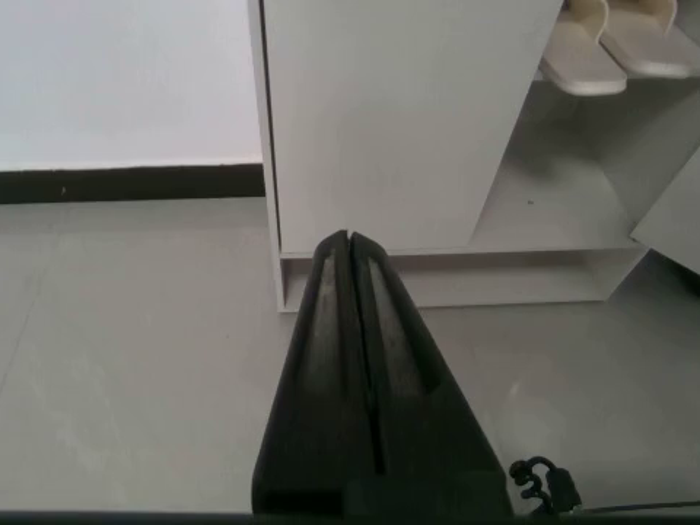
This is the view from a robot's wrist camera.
Measured from the camera, the spot at pixel 54,196 sits behind the spot at pixel 89,500 by 20.2 cm.
In camera coordinates, the spot at pixel 235,270 has a depth of 60.2 cm.
The distance from the camera to the spot at pixel 105,113 is 55.8 cm.
Measured in 3D, the distance from the spot at pixel 645,333 to the spot at pixel 89,500 is 64.4 cm.
In the real scene, the spot at pixel 54,196 and the spot at pixel 96,414 are separated by 32.9 cm, point to point.
Between the spot at pixel 96,414 and the spot at pixel 687,362, the one closer to the camera is the spot at pixel 96,414.
The spot at pixel 645,333 sits 60.0 cm from the camera.
A straight line from the spot at pixel 235,270 to the spot at pixel 105,113 would be 25.0 cm long.
